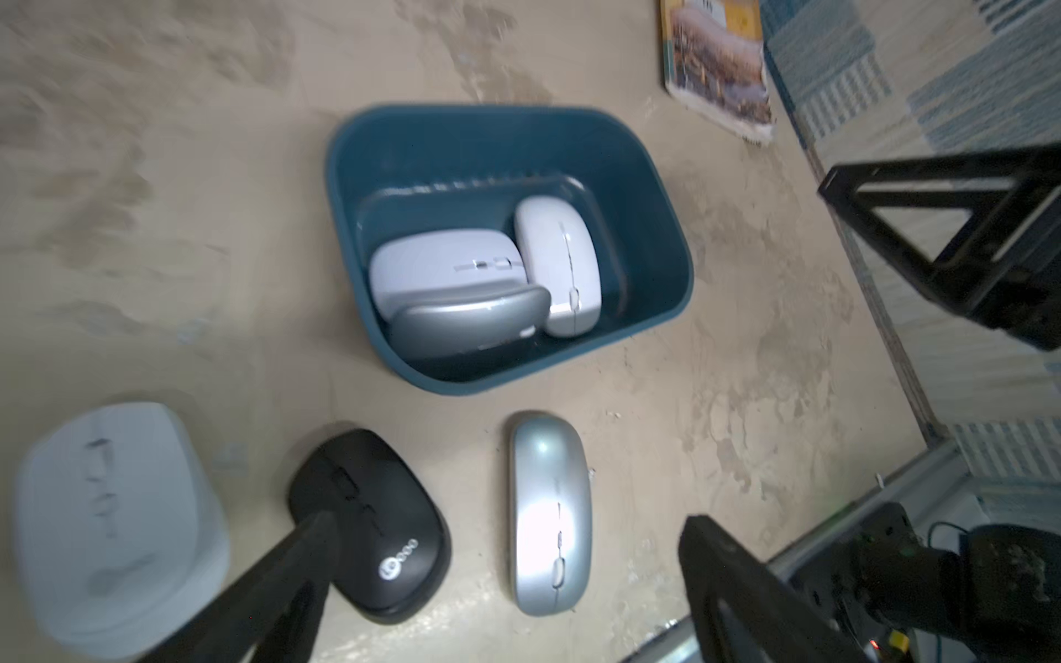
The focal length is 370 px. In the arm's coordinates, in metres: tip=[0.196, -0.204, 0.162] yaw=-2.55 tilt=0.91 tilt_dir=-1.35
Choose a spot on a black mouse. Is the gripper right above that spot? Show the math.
Black mouse: at (355, 479)
Going straight down, the gripper lands at: (419, 499)
Offset right in the image ≈ -0.034 m
Offset up in the image ≈ 0.009 m
Image right, in the arm's axes = (cos(yaw), sin(yaw)) = (cos(-2.55), sin(-2.55)) = (-0.830, -0.558)
Image up, in the arm's axes = (-sin(yaw), cos(yaw)) = (0.558, -0.830)
Move = offset right × image right + offset up × image up = -0.034 × (-0.830, -0.558) + 0.009 × (0.558, -0.830) = (0.033, 0.012) m
Goal = tip + move = (0.196, -0.204) + (0.033, 0.012) = (0.229, -0.192) m
Length of the move = √(0.033² + 0.012²) = 0.035 m
Lined up (within 0.02 m)? 0.035 ≥ 0.02, so no
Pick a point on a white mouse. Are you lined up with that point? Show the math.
White mouse: at (554, 242)
Going straight down, the gripper lands at: (419, 499)
Offset right in the image ≈ 0.083 m
Offset up in the image ≈ 0.161 m
Image right, in the arm's axes = (cos(yaw), sin(yaw)) = (cos(-2.55), sin(-2.55)) = (-0.830, -0.558)
Image up, in the arm's axes = (-sin(yaw), cos(yaw)) = (0.558, -0.830)
Move = offset right × image right + offset up × image up = 0.083 × (-0.830, -0.558) + 0.161 × (0.558, -0.830) = (0.021, -0.180) m
Goal = tip + move = (0.196, -0.204) + (0.021, -0.180) = (0.217, -0.384) m
Length of the move = √(0.021² + (-0.180)²) = 0.181 m
Lined up (within 0.02 m)? 0.181 ≥ 0.02, so no
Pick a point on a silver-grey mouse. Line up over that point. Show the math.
Silver-grey mouse: at (550, 473)
Going straight down, the gripper lands at: (419, 499)
Offset right in the image ≈ 0.084 m
Offset up in the image ≈ 0.011 m
Image right, in the arm's axes = (cos(yaw), sin(yaw)) = (cos(-2.55), sin(-2.55)) = (-0.830, -0.558)
Image up, in the arm's axes = (-sin(yaw), cos(yaw)) = (0.558, -0.830)
Move = offset right × image right + offset up × image up = 0.084 × (-0.830, -0.558) + 0.011 × (0.558, -0.830) = (-0.064, -0.056) m
Goal = tip + move = (0.196, -0.204) + (-0.064, -0.056) = (0.132, -0.260) m
Length of the move = √((-0.064)² + (-0.056)²) = 0.085 m
Lined up before the move (within 0.02 m)? 0.085 ≥ 0.02, so no
